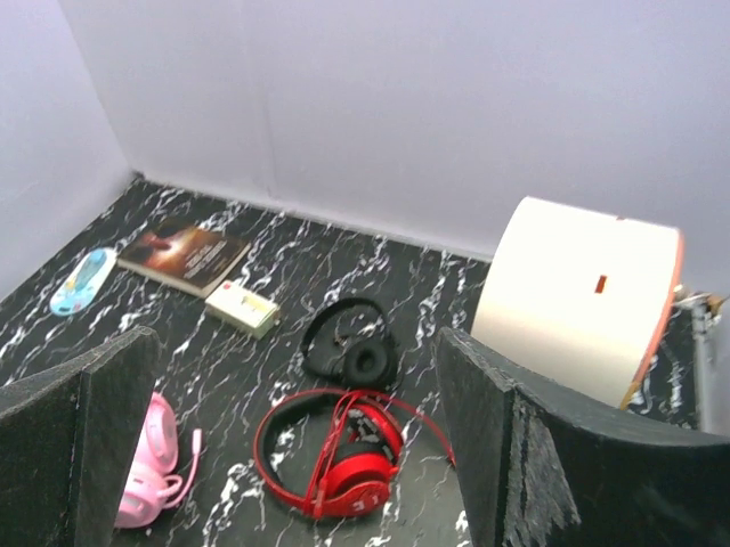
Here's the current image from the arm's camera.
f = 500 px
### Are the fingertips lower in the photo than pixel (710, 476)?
no

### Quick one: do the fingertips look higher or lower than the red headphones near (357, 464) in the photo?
higher

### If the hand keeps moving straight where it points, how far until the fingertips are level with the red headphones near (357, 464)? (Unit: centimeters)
around 11.2 cm

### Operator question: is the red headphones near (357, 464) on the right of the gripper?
yes

